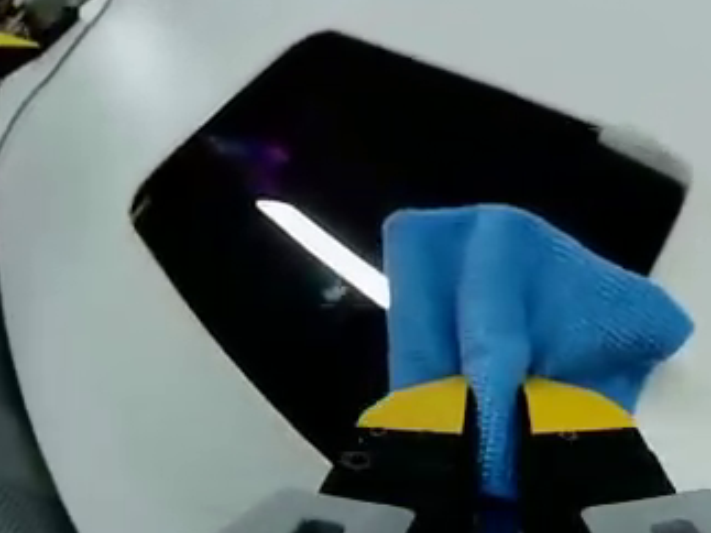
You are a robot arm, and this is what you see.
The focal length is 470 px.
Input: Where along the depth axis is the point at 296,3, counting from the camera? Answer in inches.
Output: Its depth is about 11.9 inches.
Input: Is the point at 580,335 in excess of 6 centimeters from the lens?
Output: yes
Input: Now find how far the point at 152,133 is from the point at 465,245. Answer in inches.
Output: I get 9.1 inches.
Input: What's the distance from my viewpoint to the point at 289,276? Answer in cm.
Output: Roughly 17.7 centimeters from the viewpoint.
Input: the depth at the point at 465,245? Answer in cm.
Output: Approximately 13.2 centimeters.
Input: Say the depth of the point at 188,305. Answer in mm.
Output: It's about 188 millimeters away.
